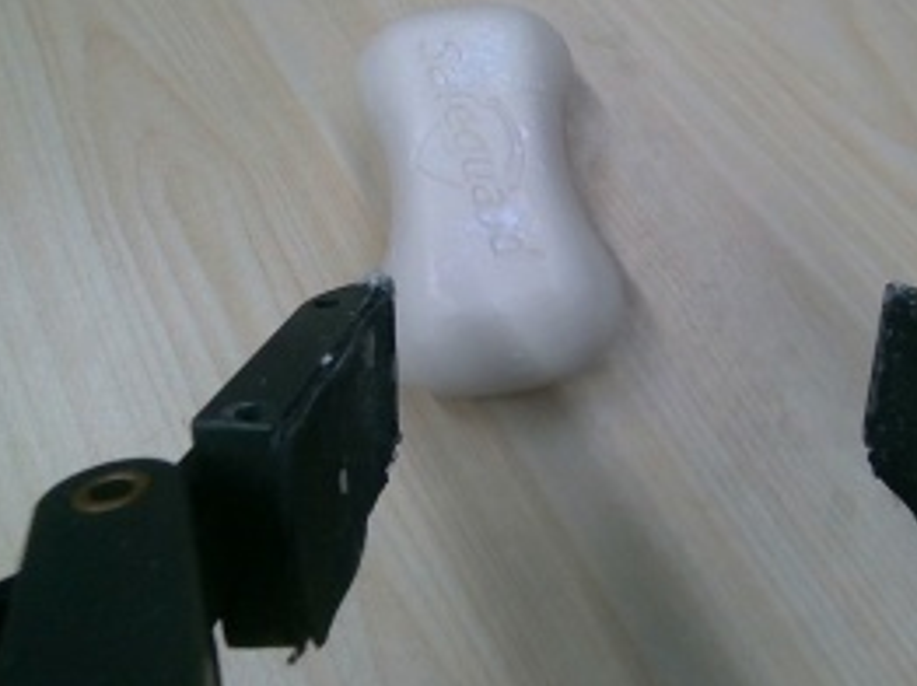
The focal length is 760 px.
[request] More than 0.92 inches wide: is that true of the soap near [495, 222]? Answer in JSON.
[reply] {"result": true}
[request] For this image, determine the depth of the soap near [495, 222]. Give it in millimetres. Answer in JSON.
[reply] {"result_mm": 154}
